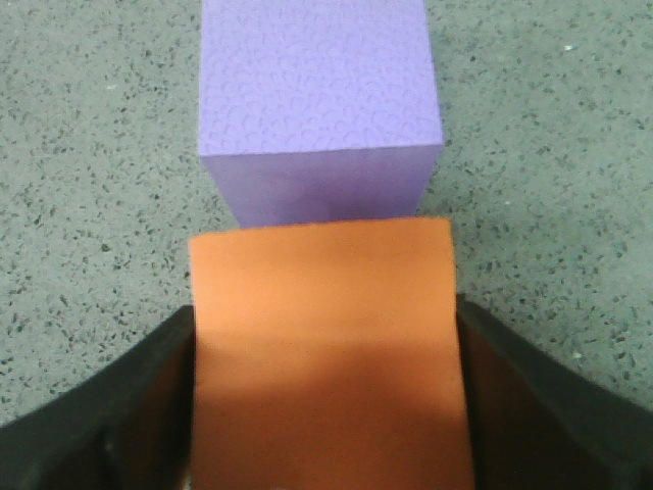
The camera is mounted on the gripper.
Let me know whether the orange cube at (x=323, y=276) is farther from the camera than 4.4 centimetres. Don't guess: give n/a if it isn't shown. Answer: yes
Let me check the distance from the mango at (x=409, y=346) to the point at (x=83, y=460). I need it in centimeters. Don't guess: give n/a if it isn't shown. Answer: n/a
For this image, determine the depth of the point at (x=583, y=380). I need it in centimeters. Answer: roughly 8.2 centimetres
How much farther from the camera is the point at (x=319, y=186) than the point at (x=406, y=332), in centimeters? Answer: roughly 3.9 centimetres
